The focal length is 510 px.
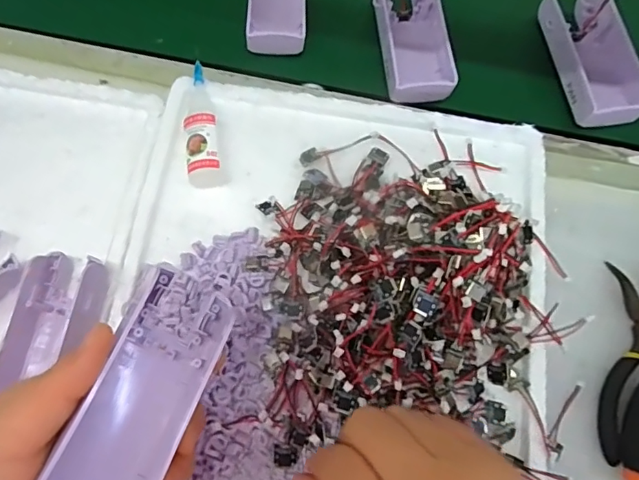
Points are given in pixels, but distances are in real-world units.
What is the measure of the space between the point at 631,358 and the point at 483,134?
0.16 m

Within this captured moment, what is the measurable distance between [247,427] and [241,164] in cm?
16.3

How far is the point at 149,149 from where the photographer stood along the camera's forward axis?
1.068 feet

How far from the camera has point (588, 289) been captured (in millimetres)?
349

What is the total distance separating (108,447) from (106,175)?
19.0 cm

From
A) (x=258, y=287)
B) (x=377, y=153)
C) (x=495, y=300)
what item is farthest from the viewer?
(x=377, y=153)

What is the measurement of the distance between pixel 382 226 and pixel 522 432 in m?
0.14

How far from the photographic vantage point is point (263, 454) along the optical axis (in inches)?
11.31

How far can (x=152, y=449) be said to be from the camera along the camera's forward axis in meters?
0.20

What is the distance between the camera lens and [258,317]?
11.96 inches

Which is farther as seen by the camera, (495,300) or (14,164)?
(14,164)

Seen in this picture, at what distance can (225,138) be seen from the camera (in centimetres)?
33.8

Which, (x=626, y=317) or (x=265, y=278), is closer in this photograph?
(x=265, y=278)

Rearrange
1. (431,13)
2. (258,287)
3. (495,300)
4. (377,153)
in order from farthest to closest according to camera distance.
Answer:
1. (431,13)
2. (377,153)
3. (258,287)
4. (495,300)

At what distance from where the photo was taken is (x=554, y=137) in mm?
387

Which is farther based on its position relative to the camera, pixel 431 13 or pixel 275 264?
pixel 431 13

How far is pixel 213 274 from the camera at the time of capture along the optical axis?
309 mm

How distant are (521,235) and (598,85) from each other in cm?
18.7

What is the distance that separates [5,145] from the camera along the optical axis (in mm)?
327

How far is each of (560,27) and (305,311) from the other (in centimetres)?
28.7

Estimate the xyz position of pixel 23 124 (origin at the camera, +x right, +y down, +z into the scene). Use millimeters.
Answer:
(-208, -80, 332)

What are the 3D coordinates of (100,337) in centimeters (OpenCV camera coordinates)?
(-8.8, 3.9, 19.6)

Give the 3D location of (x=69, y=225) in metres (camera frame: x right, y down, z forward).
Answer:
(-0.164, -0.009, 0.318)
